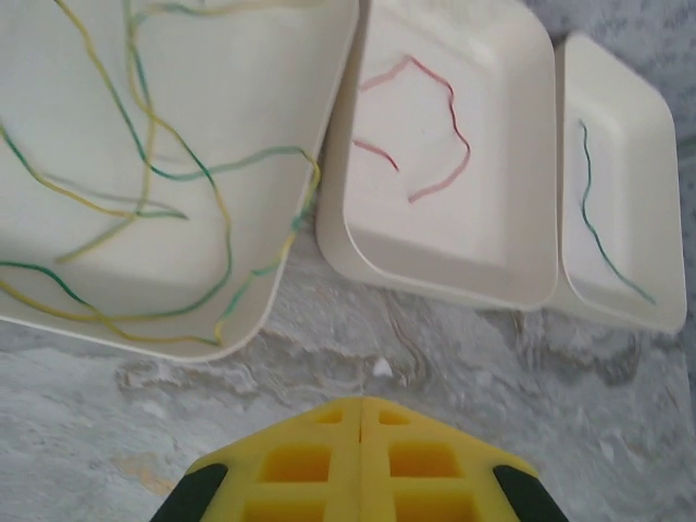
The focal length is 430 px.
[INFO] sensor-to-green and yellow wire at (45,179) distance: 30 cm
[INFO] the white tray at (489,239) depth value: 50 cm
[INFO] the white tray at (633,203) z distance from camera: 65 cm
